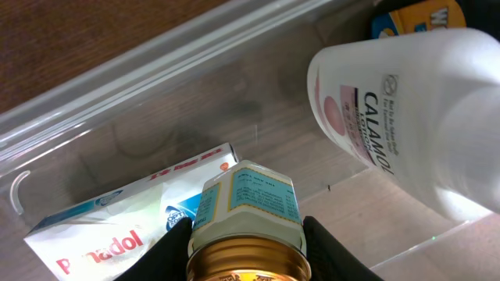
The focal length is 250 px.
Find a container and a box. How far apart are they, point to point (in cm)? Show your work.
Container: pixel (247, 242), depth: about 6.7 cm
Box: pixel (89, 240), depth: about 13.8 cm
Offset in the image plane: about 9.2 cm
Depth offset = 13.8 - 6.7 = 7.1 cm
Distance = sqrt(offset in the image plane^2 + depth offset^2) = sqrt(9.2^2 + 7.1^2) = 11.6 cm
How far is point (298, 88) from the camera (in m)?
0.162
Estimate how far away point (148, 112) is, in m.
0.156
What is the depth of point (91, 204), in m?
0.149
